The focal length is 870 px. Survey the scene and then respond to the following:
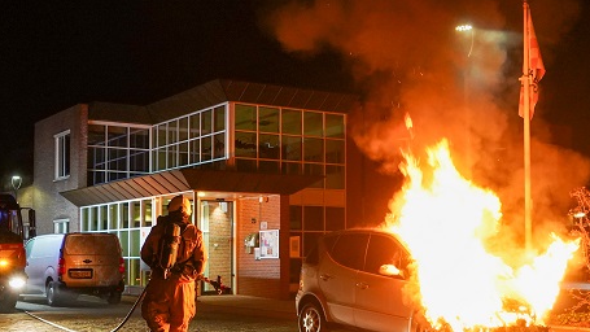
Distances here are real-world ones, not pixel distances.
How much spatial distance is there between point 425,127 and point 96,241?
10.7m

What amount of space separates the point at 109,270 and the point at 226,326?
739 cm

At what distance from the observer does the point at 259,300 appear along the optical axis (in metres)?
28.2

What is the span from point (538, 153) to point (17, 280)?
1286cm

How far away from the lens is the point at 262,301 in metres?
27.5

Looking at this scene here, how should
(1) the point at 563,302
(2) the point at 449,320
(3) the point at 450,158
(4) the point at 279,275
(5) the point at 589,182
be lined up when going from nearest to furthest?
(2) the point at 449,320, (3) the point at 450,158, (5) the point at 589,182, (1) the point at 563,302, (4) the point at 279,275

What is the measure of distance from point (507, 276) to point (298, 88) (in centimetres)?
1990

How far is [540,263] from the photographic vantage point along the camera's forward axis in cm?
1388

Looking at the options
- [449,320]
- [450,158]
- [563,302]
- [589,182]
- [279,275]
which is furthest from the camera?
[279,275]

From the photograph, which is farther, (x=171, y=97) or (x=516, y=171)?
(x=171, y=97)

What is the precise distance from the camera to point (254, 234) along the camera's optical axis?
31.2 m

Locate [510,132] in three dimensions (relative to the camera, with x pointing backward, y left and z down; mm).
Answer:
(-22556, -5483, -827)

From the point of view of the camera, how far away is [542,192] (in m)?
21.3

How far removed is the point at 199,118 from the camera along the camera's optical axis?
110 feet

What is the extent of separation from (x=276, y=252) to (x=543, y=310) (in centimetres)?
1727

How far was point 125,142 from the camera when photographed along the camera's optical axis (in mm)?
38047

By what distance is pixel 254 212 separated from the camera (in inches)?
1243

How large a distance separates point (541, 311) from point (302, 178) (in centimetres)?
1780

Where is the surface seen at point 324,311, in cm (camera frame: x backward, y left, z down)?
(-1400, -48, 235)

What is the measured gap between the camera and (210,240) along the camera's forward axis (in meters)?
31.9

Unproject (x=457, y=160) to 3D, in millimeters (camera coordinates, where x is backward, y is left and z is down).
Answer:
(-16953, -3113, -102)

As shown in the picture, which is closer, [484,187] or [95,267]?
[484,187]

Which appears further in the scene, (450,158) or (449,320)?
(450,158)
